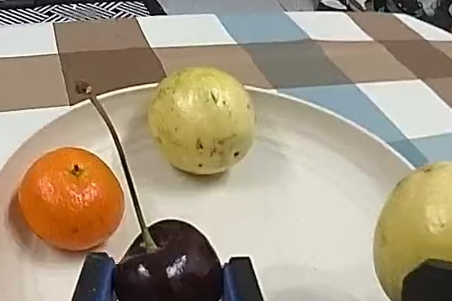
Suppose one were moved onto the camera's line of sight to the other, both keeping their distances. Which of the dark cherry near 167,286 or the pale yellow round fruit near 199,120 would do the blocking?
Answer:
the dark cherry
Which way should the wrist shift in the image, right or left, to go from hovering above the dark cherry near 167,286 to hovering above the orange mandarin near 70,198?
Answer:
left
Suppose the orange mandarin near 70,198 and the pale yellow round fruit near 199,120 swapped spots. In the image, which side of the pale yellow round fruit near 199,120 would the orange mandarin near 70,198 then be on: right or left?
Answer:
right
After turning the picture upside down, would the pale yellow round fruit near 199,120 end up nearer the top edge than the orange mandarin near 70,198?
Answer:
no
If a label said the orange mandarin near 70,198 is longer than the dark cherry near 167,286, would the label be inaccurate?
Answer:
no
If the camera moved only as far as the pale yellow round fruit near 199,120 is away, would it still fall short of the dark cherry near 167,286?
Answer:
no
